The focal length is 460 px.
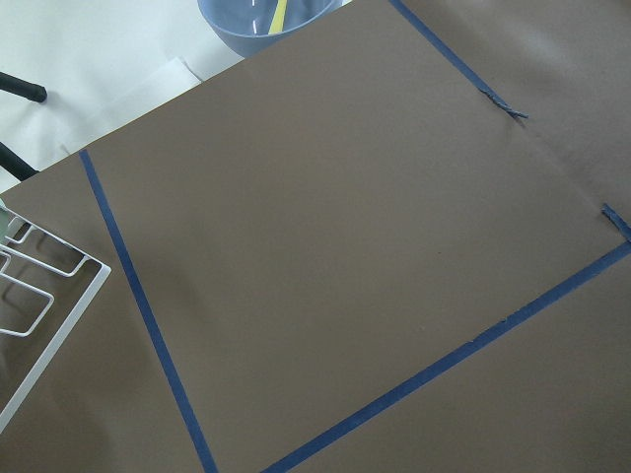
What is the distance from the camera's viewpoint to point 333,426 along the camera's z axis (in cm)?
36.6

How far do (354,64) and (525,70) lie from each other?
0.178m

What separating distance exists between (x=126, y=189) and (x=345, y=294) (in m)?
0.259

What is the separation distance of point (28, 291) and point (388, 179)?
37.1 centimetres

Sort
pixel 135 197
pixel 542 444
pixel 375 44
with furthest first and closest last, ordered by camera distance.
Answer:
1. pixel 375 44
2. pixel 135 197
3. pixel 542 444

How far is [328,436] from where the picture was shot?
364 mm

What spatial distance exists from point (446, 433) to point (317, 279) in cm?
16.3

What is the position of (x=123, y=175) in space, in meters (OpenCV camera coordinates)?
(-0.206, -0.068, 0.492)

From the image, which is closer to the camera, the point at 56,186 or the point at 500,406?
the point at 500,406

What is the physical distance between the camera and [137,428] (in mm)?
388

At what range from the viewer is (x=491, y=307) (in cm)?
38.4

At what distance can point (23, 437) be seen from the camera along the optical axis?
1.308ft

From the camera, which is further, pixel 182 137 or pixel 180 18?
pixel 180 18

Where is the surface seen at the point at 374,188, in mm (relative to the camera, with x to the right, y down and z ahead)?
(56, -49, 443)

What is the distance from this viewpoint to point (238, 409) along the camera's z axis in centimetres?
38.2

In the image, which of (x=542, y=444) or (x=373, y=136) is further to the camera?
(x=373, y=136)

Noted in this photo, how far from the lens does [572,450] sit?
1.101 ft

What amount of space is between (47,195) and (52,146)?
20.0cm

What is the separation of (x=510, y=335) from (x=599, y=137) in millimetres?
213

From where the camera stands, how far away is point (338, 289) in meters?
0.409

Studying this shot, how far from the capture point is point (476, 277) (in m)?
0.396

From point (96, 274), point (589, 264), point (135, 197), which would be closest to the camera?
point (589, 264)

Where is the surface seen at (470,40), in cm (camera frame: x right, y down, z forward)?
(16.7, -21.4, 49.5)
